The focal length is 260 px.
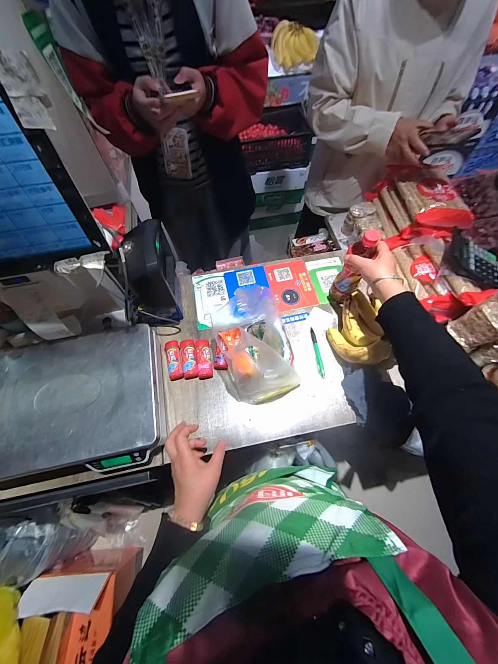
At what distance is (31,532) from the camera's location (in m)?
0.89

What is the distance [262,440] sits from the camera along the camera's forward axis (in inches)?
22.47

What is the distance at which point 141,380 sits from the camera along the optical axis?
1.738ft

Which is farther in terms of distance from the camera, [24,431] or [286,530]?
[24,431]

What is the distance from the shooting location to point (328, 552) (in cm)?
20.3

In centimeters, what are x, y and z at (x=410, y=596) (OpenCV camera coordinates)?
(10.1, 16.6, 16.2)

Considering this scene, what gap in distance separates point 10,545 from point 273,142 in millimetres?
2148

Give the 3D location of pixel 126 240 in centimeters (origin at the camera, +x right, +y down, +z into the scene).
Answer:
(-25.3, -18.9, 53.4)

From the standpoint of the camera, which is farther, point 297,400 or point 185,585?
point 297,400

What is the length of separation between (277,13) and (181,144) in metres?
1.57

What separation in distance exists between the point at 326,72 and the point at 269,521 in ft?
3.42

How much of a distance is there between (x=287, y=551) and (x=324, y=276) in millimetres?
672

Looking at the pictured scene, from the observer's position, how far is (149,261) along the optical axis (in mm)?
502

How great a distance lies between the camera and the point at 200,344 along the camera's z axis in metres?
0.65

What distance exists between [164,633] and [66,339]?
0.56 meters

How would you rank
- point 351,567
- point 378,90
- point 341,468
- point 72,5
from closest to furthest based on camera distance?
point 351,567, point 72,5, point 378,90, point 341,468

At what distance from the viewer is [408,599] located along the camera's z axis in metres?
0.16

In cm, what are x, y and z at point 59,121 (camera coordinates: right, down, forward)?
(-26.3, -29.3, 35.9)

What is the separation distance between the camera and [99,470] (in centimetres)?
52.5

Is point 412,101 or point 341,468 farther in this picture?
point 341,468

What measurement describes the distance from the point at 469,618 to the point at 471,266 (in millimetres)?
713

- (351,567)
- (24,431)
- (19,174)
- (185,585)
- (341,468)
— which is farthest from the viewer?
(341,468)

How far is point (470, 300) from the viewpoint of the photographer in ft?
1.98
